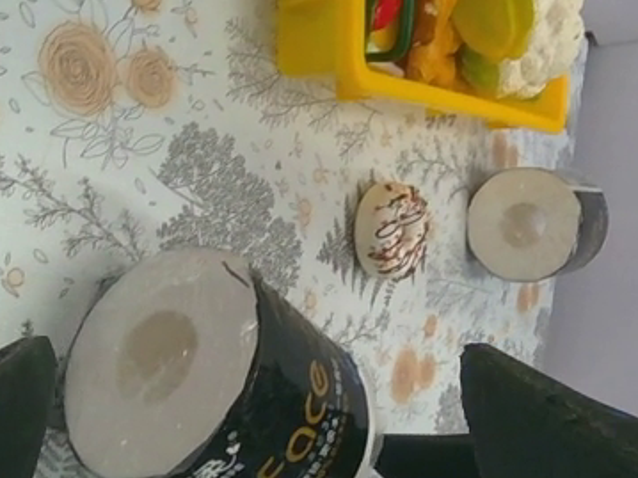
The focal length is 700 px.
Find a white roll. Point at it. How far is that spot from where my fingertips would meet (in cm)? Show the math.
Where the fingertips would meet: at (255, 353), depth ~ 14.9 cm
White roll: at (537, 223), depth ~ 58.9 cm
Ahead = object depth - fingertip depth = 58.9 - 14.9 = 44.0 cm
Right of the fingertips ~ 23.5 cm
Down from the fingertips ~ -5.7 cm
Total distance = sqrt(ahead**2 + right**2 + down**2) = sqrt(44.0**2 + 23.5**2 + (-5.7)**2) = 50.2 cm
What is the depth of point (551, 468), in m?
0.10
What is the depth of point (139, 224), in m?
0.33
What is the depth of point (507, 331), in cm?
73.6
